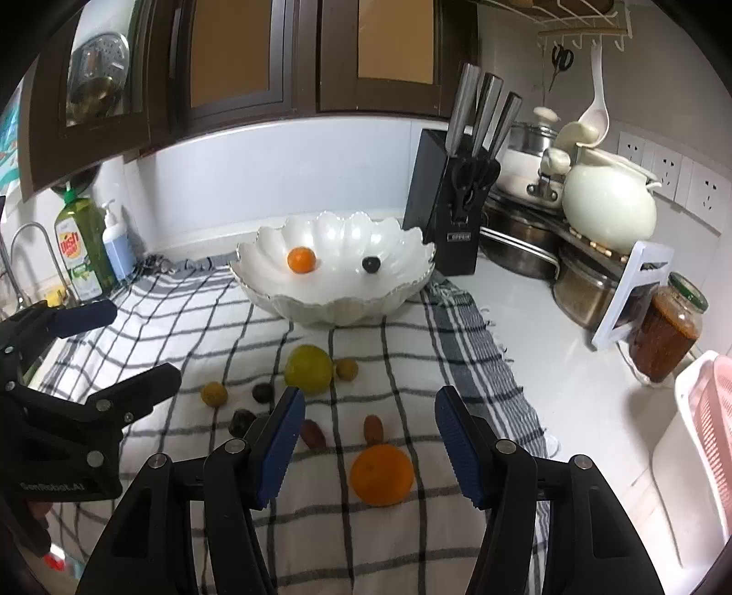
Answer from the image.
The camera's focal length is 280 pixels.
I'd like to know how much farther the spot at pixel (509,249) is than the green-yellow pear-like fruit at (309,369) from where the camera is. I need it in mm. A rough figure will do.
212 millimetres
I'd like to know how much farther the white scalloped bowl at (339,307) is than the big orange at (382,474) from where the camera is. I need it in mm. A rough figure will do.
108 millimetres
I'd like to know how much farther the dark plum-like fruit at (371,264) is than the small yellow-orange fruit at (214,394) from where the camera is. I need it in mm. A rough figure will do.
189 millimetres
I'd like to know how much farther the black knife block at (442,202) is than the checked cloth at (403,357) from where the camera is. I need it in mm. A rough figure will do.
77 millimetres
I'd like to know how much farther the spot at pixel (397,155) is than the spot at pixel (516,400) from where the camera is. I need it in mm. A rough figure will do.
241 millimetres
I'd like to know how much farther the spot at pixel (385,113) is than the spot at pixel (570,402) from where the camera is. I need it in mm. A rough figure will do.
233 millimetres
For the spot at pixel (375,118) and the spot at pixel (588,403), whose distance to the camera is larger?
the spot at pixel (375,118)
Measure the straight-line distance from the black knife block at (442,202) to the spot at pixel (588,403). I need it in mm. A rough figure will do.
337 millimetres
